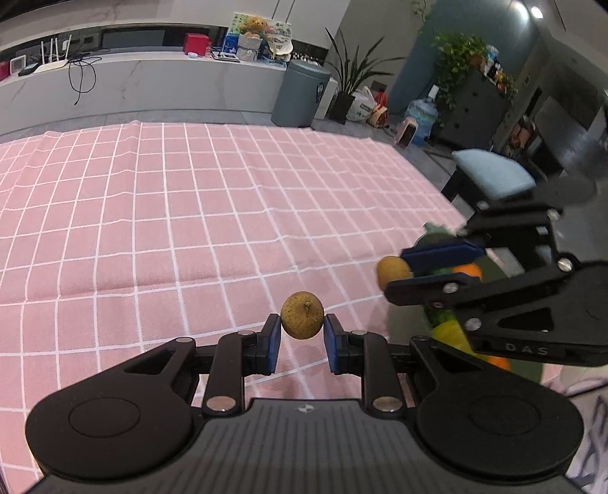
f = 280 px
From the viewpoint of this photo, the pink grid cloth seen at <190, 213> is 0.293 m away.
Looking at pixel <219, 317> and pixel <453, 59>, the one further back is pixel <453, 59>.
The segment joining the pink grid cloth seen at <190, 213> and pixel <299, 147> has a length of 0.269 m.
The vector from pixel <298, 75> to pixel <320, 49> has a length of 0.587 m.
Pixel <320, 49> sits 1.612 m from the camera.
